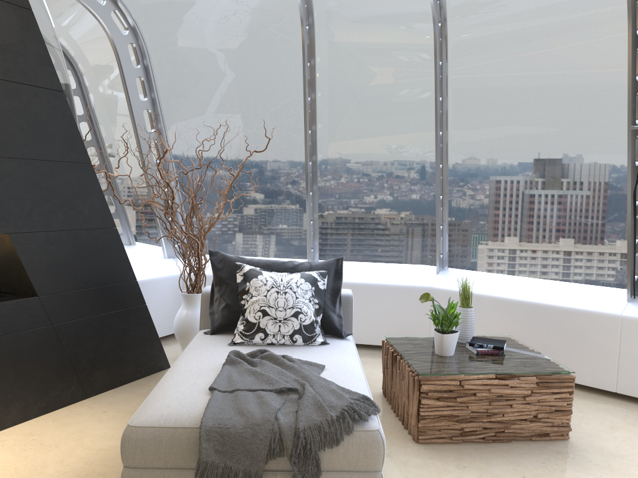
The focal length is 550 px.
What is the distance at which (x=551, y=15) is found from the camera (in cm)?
410

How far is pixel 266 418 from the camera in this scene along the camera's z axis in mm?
2385

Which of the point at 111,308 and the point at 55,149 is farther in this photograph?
the point at 111,308

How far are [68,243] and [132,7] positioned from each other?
248cm

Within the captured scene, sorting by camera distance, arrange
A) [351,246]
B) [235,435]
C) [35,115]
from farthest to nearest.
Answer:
[351,246] → [35,115] → [235,435]

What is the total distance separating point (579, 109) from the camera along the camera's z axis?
13.8 ft

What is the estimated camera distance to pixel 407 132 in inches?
199

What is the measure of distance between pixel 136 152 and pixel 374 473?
389 centimetres

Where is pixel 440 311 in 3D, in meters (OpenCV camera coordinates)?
(0.78, 0.47, 3.56)

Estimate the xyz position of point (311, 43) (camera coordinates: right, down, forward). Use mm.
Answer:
(-69, -1730, 4878)

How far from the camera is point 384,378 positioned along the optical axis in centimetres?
391

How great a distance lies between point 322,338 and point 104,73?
309cm

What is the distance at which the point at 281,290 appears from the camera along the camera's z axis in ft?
12.0

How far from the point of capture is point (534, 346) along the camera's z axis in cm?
440

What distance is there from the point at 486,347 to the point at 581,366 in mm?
1076

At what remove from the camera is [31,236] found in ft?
10.9

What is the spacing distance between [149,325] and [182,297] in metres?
0.48

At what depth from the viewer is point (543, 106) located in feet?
14.3

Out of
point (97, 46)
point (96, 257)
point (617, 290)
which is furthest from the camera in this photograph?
point (97, 46)

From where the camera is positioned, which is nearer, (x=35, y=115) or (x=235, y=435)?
(x=235, y=435)

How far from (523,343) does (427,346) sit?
722mm

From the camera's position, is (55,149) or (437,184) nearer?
(55,149)

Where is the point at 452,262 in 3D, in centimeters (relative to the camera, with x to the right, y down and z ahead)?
(130, 23, 540)
